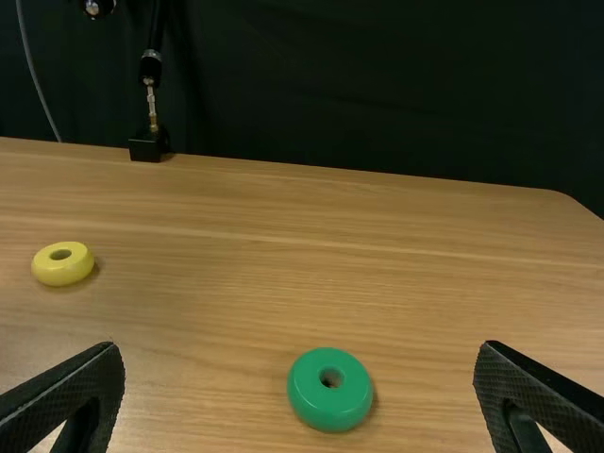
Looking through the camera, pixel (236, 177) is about 54.8 centimeters away.
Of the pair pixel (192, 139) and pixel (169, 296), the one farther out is pixel (192, 139).
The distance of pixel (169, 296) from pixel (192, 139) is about 45.8 centimeters.
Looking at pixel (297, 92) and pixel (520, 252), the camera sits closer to pixel (520, 252).
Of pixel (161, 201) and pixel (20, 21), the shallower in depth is pixel (161, 201).
